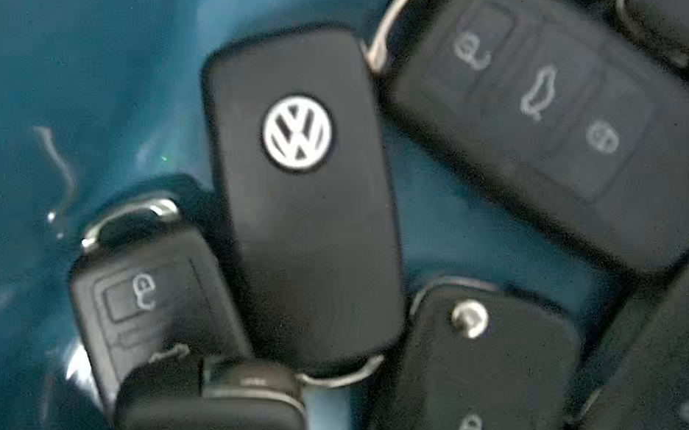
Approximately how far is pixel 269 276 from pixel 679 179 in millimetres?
71

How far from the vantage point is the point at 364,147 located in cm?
8.7

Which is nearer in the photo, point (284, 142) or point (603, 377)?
point (284, 142)

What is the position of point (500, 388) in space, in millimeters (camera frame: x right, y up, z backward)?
(27, -30, -103)

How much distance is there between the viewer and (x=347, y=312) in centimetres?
9.1

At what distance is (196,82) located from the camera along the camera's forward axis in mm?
95

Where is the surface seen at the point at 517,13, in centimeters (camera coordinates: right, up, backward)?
(2.7, 3.1, -9.0)

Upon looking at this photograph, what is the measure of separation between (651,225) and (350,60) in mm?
59

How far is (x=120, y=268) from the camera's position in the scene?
3.15 inches

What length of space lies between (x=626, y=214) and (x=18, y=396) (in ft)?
0.381

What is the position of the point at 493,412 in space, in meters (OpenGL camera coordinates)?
(0.026, -0.034, -0.103)

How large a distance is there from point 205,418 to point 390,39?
2.77 inches

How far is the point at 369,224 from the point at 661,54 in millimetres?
58

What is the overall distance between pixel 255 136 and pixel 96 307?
0.129 feet

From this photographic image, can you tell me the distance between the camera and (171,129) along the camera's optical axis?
0.095m

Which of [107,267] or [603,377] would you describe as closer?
[107,267]

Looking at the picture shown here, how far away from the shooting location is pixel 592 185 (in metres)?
0.097

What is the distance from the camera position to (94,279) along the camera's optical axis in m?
0.079

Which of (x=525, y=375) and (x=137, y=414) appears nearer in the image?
(x=137, y=414)

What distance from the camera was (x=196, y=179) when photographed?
3.90 inches

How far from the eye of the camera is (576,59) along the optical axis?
0.305 ft
